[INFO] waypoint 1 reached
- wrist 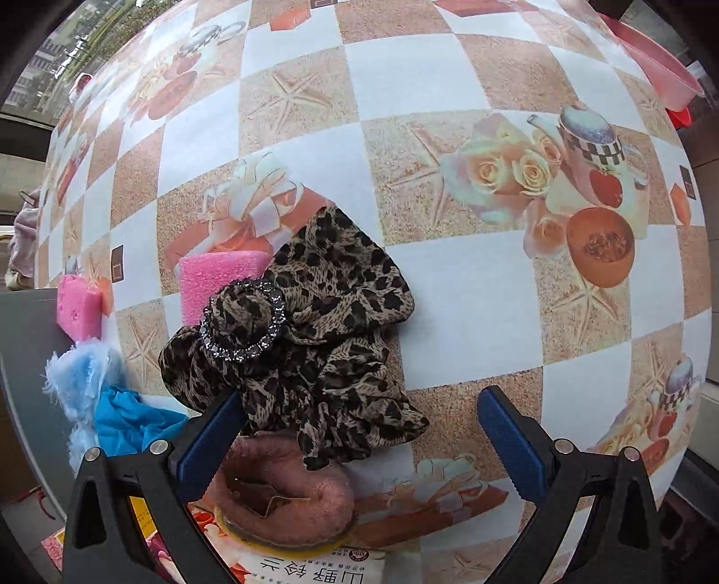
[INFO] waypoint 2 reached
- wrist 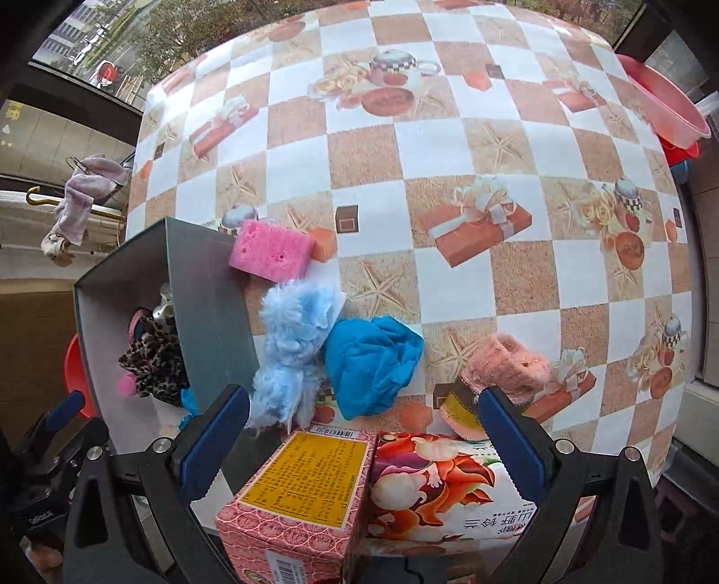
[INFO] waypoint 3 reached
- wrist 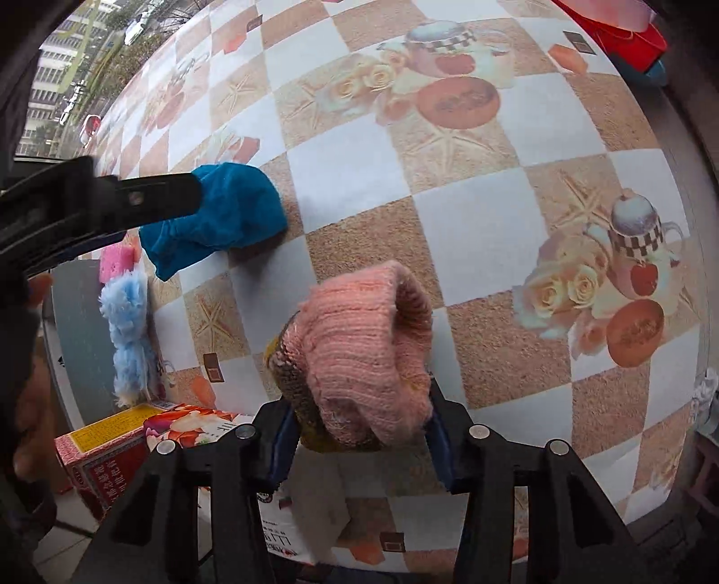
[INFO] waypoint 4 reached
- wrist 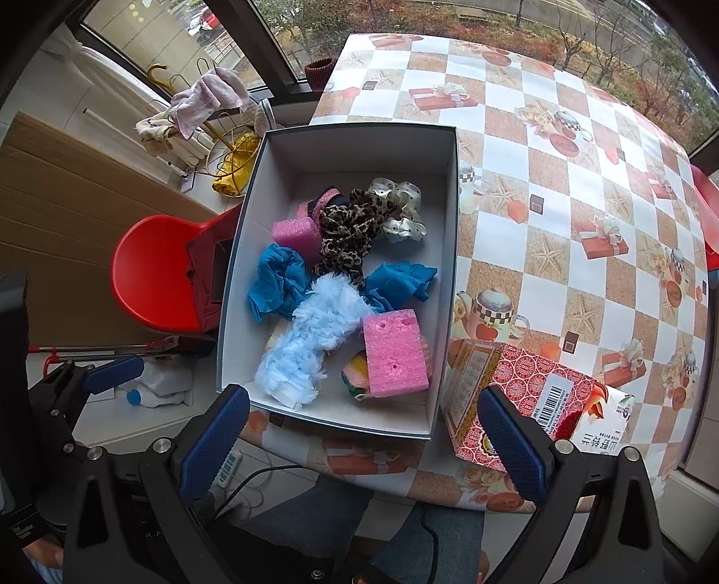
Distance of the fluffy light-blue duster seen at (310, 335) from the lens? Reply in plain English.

Looks like 250 mm.

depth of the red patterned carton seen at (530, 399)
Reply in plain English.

It's 138 mm away.

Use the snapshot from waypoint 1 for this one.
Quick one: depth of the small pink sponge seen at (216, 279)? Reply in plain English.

I'd estimate 105 mm.

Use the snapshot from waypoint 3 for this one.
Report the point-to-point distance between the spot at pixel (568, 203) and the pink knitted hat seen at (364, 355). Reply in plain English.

Close to 135 mm.

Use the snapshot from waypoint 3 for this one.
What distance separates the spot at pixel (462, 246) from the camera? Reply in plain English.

Roughly 133 mm from the viewpoint.

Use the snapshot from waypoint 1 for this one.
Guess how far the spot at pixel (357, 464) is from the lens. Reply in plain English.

124 mm, roughly.

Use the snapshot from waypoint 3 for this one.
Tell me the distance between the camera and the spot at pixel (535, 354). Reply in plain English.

That's 127 mm.

